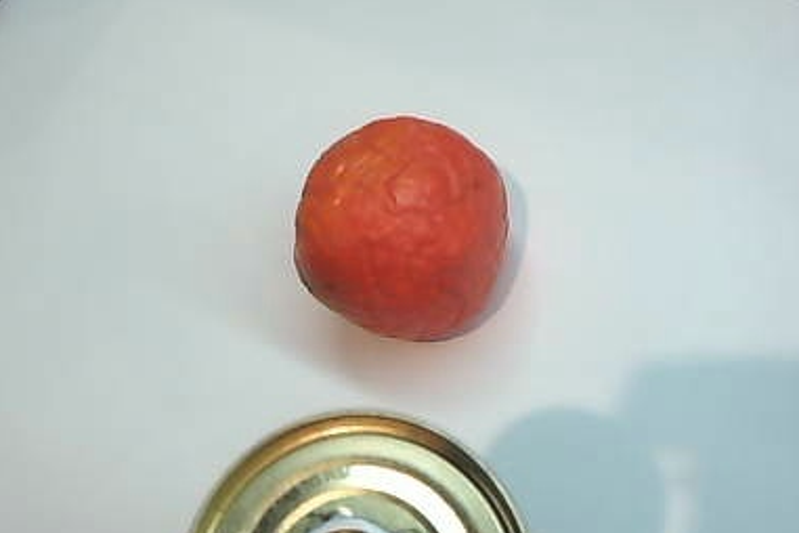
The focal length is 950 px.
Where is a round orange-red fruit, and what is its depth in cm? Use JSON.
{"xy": [401, 215], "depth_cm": 29.2}
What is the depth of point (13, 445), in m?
0.401
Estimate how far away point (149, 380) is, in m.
0.387
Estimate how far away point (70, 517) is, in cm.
37.7
